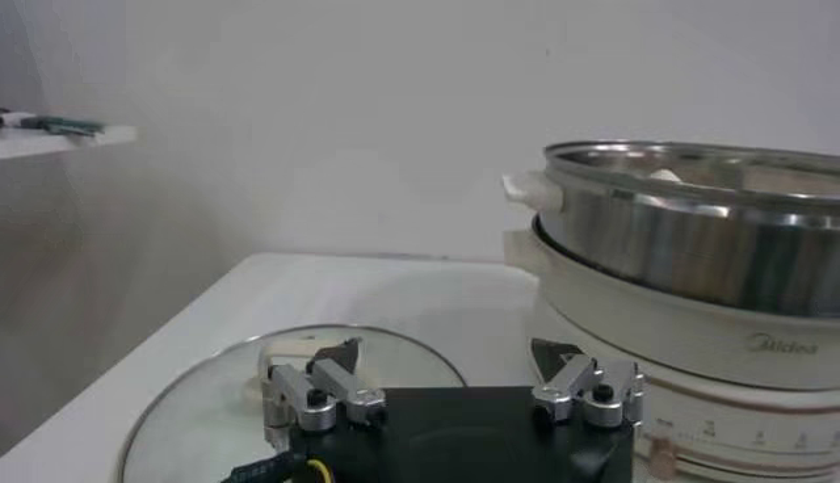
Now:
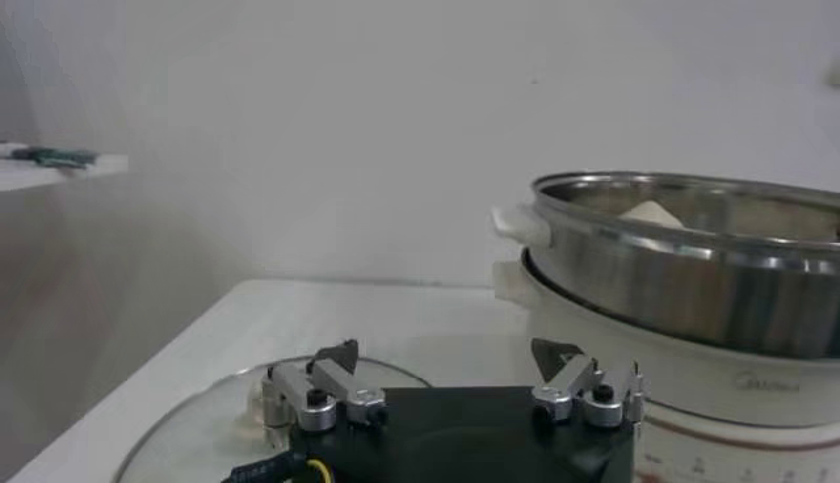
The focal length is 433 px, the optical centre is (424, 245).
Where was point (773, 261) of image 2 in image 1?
[794, 219]
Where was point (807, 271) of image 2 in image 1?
[829, 227]
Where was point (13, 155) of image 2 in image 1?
[22, 124]
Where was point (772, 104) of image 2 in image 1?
[793, 72]
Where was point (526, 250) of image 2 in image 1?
[537, 217]
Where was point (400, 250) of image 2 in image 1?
[409, 223]
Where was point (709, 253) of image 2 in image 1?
[727, 212]
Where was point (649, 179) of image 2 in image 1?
[664, 148]
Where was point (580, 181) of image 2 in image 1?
[593, 150]
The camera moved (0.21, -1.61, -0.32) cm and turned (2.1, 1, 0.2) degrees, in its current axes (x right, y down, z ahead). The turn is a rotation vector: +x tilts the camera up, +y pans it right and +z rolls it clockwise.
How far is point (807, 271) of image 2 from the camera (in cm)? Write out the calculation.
In image 1: (829, 227)
Lens distortion: small
Without the rotation = (829, 227) rotated by (-2.1, -1, -0.2) degrees = (815, 242)
Disparity in y = 242 - 271 = -29 px
Pixels from centre = 242 - 245 = -3 px
Depth = (focal length * move down - pixels from centre * move ahead) / disparity = (433 * (-1.61) - (-3) * (-0.32)) / (-29) = (-697.13 - 0.96) / (-29) = -698.09 / (-29) = 24.1 cm
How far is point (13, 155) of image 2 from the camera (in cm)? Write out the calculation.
In image 1: (22, 124)
Lens distortion: small
Without the rotation = (22, 124) rotated by (-2.1, -1, -0.2) degrees = (11, 141)
Disparity in y = 141 - 155 = -14 px
Pixels from centre = 141 - 245 = -104 px
Depth = (focal length * move down - pixels from centre * move ahead) / disparity = (433 * (-1.61) - (-104) * (-0.32)) / (-14) = (-697.13 - 33.28) / (-14) = -730.41 / (-14) = 52.2 cm
